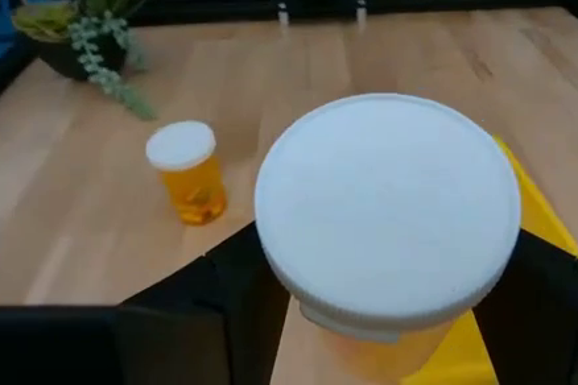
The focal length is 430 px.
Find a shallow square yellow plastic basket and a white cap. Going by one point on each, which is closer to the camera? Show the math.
Shallow square yellow plastic basket: at (458, 365), depth ≈ 19.3 cm
White cap: at (388, 208), depth ≈ 7.9 cm
Compare the depths: 7.9 < 19.3
Closer to the camera: white cap
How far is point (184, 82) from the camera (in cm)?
48.3
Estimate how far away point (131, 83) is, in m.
0.482
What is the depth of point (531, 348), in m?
0.072
